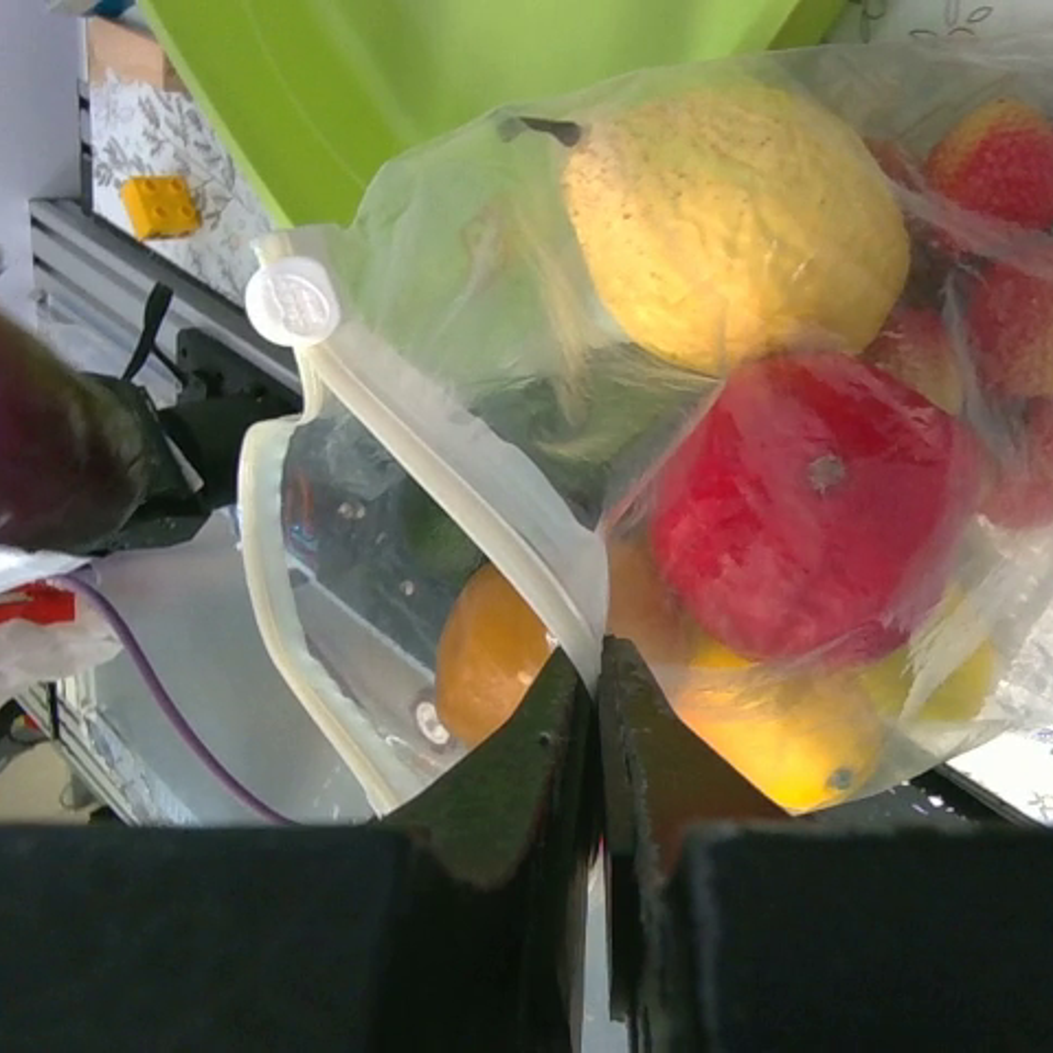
Q: Within the camera frame, is the yellow fruit at 727,191 situated up or down from the red fruit at 817,481? Format: JSON
A: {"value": "up"}
Q: In this gripper camera view, is the red fruit at 817,481 narrow enough to fit between fingers that open to 0.03 metres? Format: JSON
A: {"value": false}
Q: Relative to the bag at 733,327, where is the yellow fruit at 727,191 along the camera's left/right, up/down and forward/back axes? Report lengths in meters. No need to be exact. Count right and down and forward as positive. Format: JSON
A: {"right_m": 0.00, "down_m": -0.03, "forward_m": 0.00}
